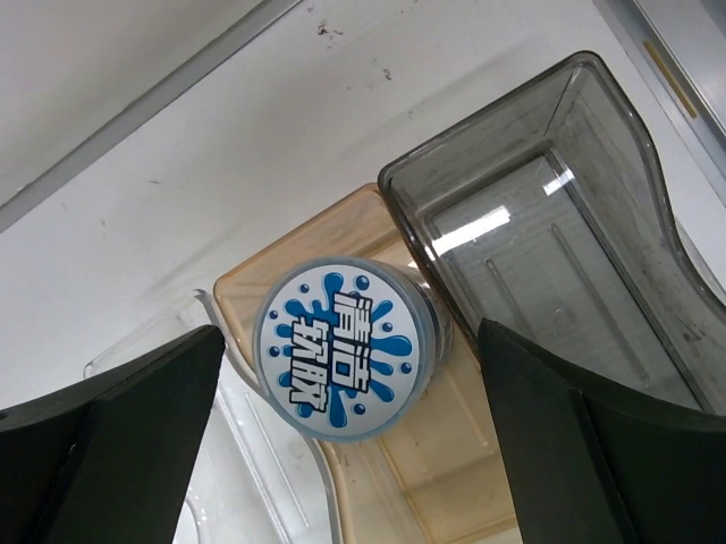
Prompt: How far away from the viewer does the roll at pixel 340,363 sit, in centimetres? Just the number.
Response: 15.6

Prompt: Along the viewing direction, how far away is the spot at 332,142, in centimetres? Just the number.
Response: 23.7

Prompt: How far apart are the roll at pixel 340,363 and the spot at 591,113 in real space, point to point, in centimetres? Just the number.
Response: 12.5

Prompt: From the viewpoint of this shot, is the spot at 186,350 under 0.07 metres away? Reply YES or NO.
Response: NO

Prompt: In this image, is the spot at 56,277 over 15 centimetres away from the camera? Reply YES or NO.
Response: YES

